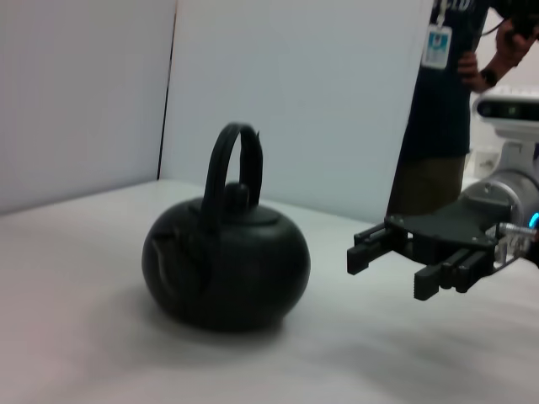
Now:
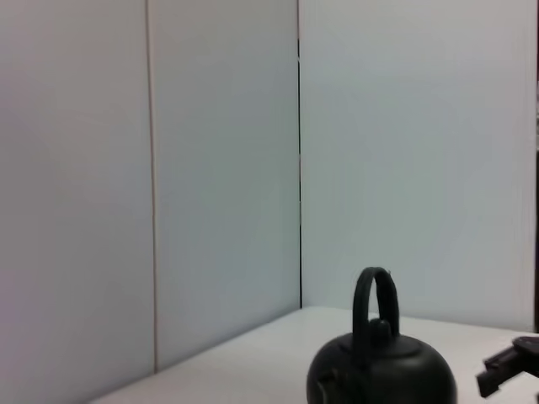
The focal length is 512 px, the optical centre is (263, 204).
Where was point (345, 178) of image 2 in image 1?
[227, 41]
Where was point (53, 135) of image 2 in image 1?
out of view
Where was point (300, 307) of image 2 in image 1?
[156, 179]
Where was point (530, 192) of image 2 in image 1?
[410, 86]
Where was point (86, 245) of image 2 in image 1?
out of view
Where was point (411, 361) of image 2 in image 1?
[267, 230]
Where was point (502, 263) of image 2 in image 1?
[369, 156]
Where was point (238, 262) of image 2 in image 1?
[88, 113]
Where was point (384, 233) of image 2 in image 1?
[260, 109]
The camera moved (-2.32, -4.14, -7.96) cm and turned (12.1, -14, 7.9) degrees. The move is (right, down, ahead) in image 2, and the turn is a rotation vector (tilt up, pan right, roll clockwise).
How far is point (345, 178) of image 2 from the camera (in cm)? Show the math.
Same point in image 1: (227, 41)
Lens distortion: small
Without the rotation = (227, 41) rotated by (-12.1, 14, -7.9) degrees = (338, 151)
Shift in y = 151 - 178 = -27 px
Pixels from centre = 151 - 204 = -53 px
Depth = (focal length * move down - pixels from centre * move ahead) / shift = (512 * (-4.14) - (-53) * (-7.96)) / (-27) = (-2119.68 - 421.88) / (-27) = -2541.56 / (-27) = 94.1 cm
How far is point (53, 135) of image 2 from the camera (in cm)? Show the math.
Same point in image 1: out of view, so can't triangulate
Depth: about 52.9 cm
